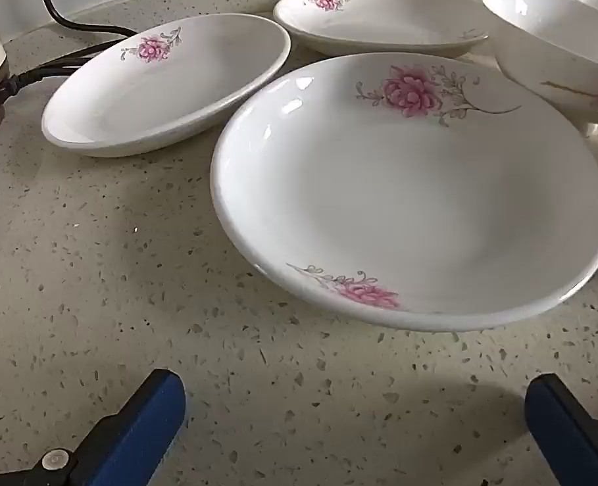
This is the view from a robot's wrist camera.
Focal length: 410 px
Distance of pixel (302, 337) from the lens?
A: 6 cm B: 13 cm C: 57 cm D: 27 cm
B
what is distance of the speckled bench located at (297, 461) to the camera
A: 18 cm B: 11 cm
B
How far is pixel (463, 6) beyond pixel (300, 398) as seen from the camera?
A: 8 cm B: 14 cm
B
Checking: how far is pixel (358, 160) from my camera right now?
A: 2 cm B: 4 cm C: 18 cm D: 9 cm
C
